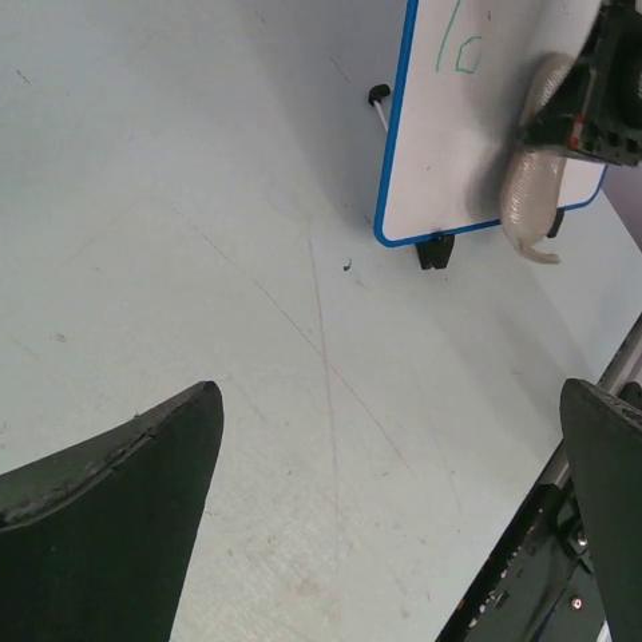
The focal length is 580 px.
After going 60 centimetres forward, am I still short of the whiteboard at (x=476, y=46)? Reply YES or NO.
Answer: NO.
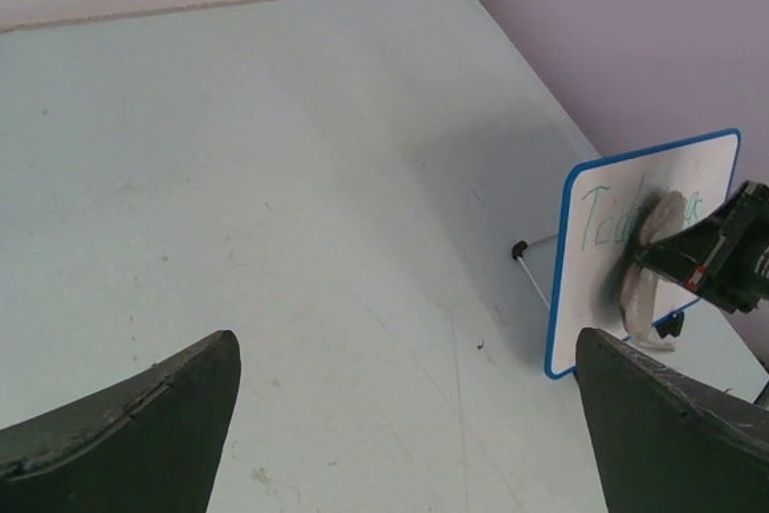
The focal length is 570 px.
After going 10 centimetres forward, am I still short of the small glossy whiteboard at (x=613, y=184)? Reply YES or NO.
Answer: YES.
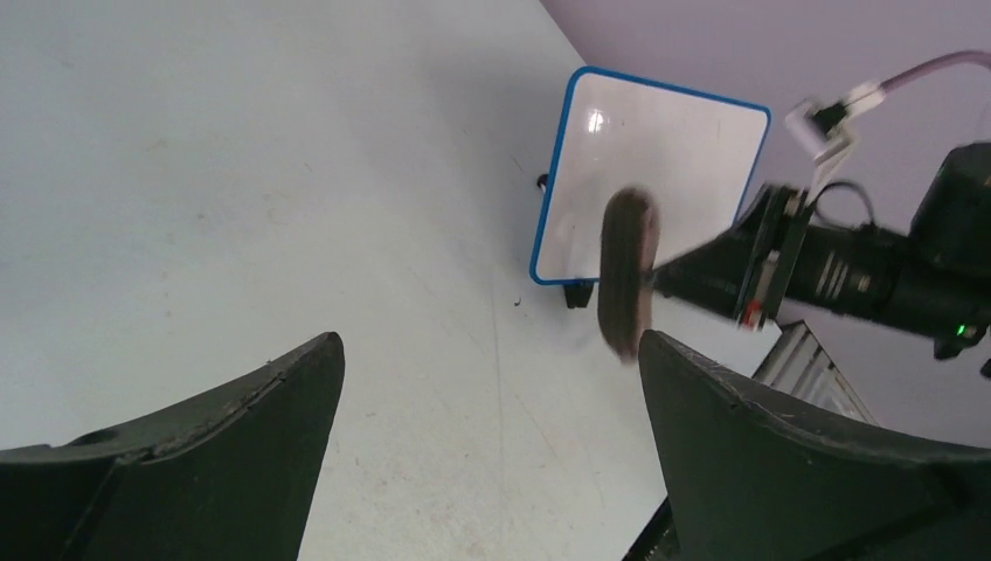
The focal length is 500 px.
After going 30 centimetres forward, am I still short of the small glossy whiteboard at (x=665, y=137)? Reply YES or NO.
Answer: YES.
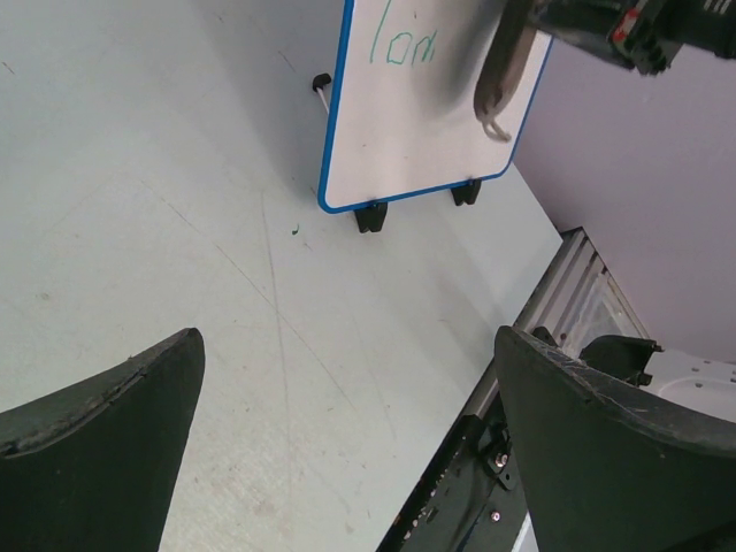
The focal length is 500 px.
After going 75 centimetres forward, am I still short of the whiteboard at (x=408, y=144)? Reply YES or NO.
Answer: NO.
